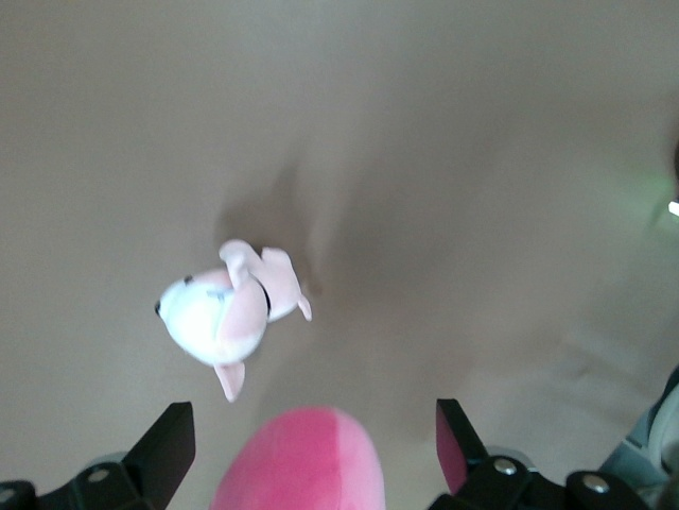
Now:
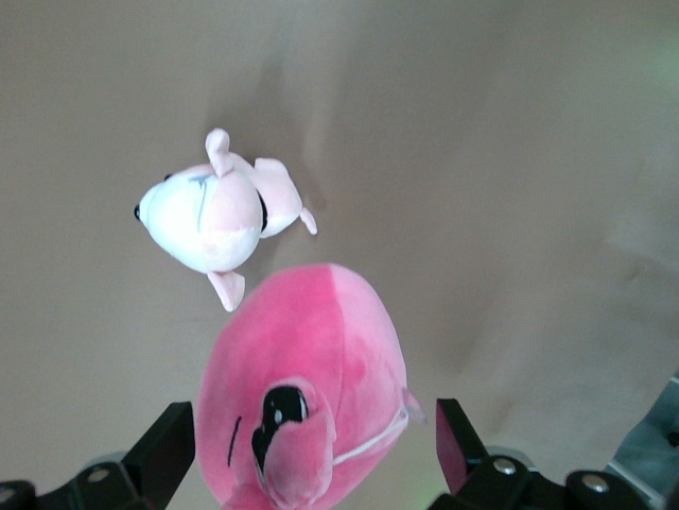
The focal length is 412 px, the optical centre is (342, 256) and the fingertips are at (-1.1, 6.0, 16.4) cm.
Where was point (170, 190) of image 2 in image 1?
[190, 298]
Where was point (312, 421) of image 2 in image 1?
out of view
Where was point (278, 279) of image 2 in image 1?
[286, 419]
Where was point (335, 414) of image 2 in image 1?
out of view
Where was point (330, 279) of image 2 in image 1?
[335, 441]
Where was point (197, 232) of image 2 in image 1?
[213, 340]
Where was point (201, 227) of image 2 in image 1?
[216, 336]
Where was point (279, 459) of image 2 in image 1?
out of view
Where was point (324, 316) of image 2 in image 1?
[326, 483]
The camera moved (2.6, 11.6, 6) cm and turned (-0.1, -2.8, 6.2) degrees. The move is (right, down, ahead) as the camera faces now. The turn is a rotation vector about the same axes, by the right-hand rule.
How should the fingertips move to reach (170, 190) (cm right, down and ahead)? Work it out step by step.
In image 1: (190, 298)
Lens distortion: small
Without the rotation = (190, 298) rotated by (0.1, 2.8, -6.2) degrees = (218, 311)
Disparity in y = 311 − 190 = 121 px
Pixels from centre = 311 − 256 = 55 px
Depth = (focal length × move down − pixels from centre × move ahead) / disparity = (412 × 11.6 − 55 × 6) / 121 = (4779.2 − 330) / 121 = 4449.2 / 121 = 36.8 cm
Right of the camera = (x − centre x) × depth / focal length = (170 − 342) × 36.8 / 412 = -15.4 cm
Down from the camera = (y − centre y) × depth / focal length = (190 − 256) × 36.8 / 412 = -5.9 cm
Offset = (right, down, depth) − fingertips = (-15.4, -5.9, 36.8) − (-1.1, 6.0, 16.4) = (-14.3, -11.9, 20.4) cm
If I closed now, would that point be between the fingertips? no
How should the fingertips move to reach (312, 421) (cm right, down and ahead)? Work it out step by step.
In image 1: out of view, so can't triangulate
Depth by eye ≈ 17.0 cm
Right of the camera = (x − centre x) × depth / focal length = (312 − 342) × 17.0 / 412 = -1.2 cm
Down from the camera = (y − centre y) × depth / focal length = (421 − 256) × 17.0 / 412 = 6.8 cm
Offset = (right, down, depth) − fingertips = (-1.2, 6.8, 17.0) − (-1.1, 6.0, 16.4) = (-0.1, 0.8, 0.6) cm
If I closed now, would that point be between the fingertips? maybe
